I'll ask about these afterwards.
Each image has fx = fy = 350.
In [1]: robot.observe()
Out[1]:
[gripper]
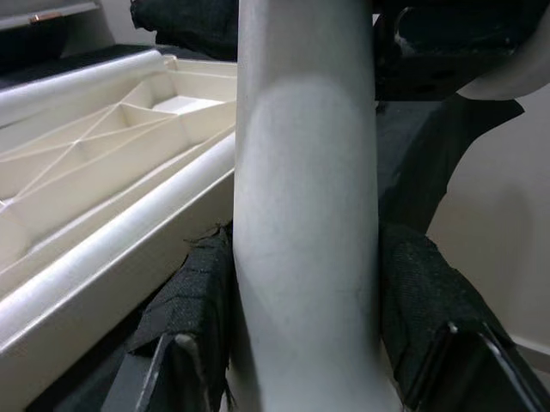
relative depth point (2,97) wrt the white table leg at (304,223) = 274mm
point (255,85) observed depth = 84mm
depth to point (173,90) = 470mm
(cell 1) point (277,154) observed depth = 79mm
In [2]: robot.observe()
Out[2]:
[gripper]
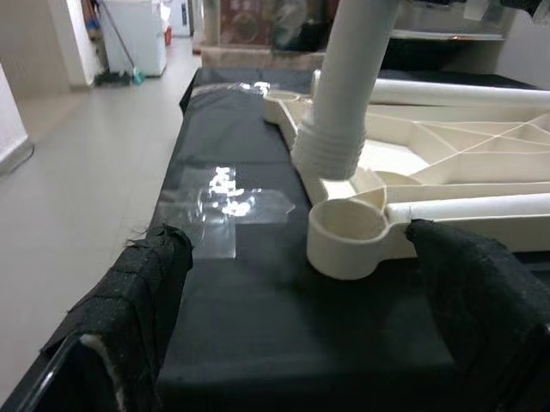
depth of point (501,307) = 65mm
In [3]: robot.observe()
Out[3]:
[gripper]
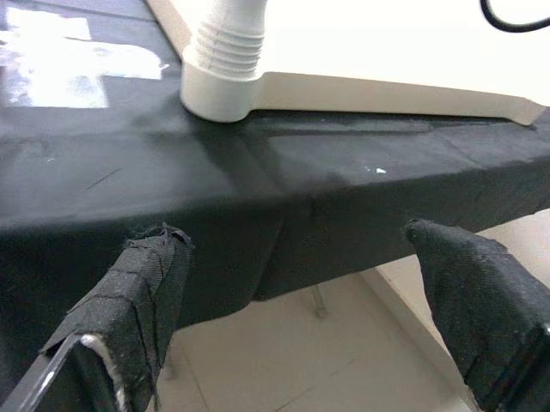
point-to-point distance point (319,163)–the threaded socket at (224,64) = 89mm
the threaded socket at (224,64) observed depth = 219mm
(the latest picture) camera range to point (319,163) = 240mm
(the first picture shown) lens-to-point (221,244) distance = 87mm
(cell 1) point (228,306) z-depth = 82mm
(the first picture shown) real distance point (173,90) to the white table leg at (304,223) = 450mm
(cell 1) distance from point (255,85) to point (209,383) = 66mm
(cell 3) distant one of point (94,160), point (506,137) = point (506,137)
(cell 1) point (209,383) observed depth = 65mm
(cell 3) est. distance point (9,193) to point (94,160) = 41mm
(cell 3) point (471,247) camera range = 78mm
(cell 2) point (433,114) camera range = 514mm
